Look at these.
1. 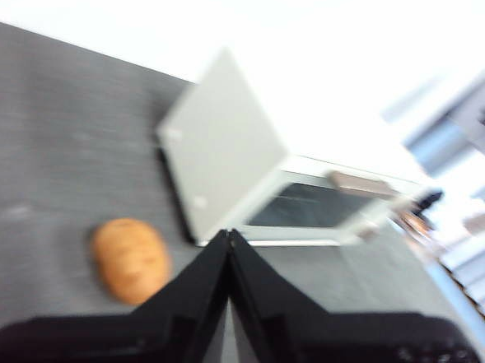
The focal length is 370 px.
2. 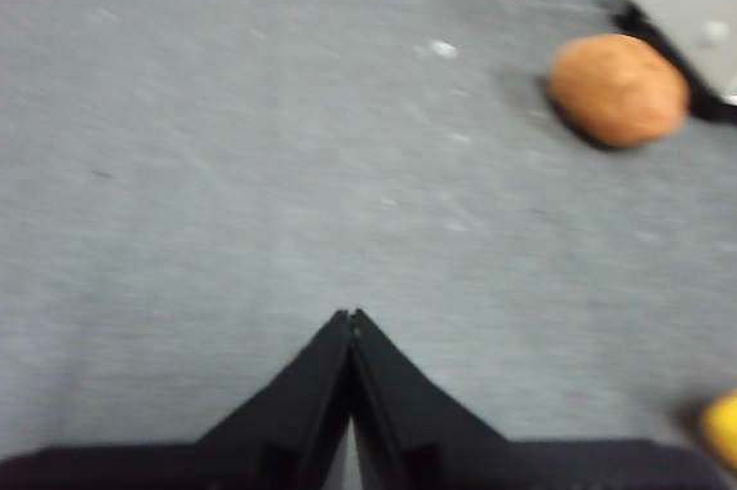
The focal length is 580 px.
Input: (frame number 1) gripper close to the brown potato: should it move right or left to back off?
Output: right
